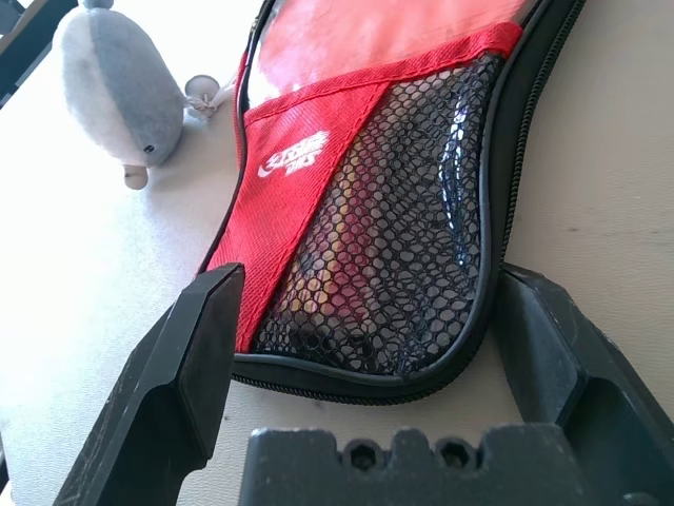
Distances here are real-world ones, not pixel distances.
- point column 277, row 168 to point column 79, row 55 dist: 126 millimetres
- camera-to-point column 228, row 445 distance: 146 millimetres
- point column 79, row 55 distance from lens: 204 millimetres
- camera range gap point column 277, row 168 over point column 190, row 445: 83 millimetres
- distance camera to point column 431, row 82: 147 millimetres
- point column 526, row 52 distance from lens: 134 millimetres
- point column 421, row 279 depth value: 116 millimetres
